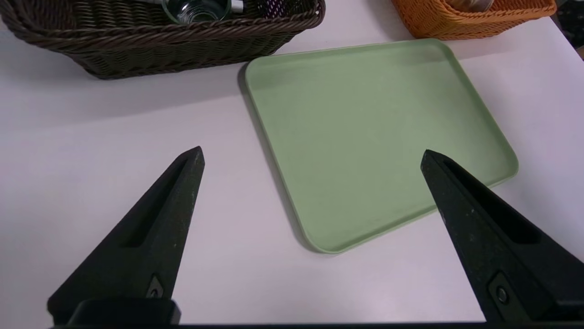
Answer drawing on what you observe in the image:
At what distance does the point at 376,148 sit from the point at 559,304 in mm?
349

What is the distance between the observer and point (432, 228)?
0.381 meters

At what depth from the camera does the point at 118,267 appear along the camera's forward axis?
0.222 ft

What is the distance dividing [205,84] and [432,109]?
0.342 m

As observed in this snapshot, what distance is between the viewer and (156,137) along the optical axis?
331 millimetres

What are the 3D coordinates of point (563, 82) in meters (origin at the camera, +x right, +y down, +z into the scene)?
(0.554, -0.171, 0.594)

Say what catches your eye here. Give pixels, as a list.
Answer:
- green tint (197,8)

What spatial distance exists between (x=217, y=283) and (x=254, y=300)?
41 millimetres

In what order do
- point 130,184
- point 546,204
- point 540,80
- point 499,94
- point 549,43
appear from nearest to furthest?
point 130,184 < point 546,204 < point 499,94 < point 540,80 < point 549,43

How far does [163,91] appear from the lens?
13.97 inches

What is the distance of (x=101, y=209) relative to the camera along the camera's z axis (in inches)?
11.36

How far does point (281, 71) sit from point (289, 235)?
0.739 feet

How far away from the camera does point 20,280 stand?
252 mm

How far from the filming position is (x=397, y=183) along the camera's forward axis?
1.278 ft

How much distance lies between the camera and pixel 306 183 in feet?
1.165

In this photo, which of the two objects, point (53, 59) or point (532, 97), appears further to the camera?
point (532, 97)

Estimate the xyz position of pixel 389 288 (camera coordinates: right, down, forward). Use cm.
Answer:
(11.3, 14.0, 33.6)

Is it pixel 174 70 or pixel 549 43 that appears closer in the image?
pixel 174 70
